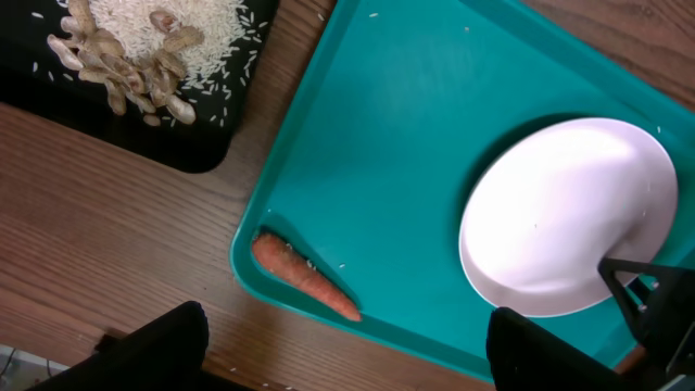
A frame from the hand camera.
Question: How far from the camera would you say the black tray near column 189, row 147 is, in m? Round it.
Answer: Around 0.27 m.

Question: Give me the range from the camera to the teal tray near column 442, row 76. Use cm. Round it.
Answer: 27 cm, roughly.

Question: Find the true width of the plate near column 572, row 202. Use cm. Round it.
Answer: About 19 cm, judging by the image.

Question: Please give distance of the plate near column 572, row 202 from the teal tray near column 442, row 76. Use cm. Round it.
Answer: They're about 16 cm apart.

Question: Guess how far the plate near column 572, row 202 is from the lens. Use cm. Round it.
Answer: I'd say 31 cm.

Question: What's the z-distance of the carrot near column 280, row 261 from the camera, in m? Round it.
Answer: Estimated at 0.29 m.

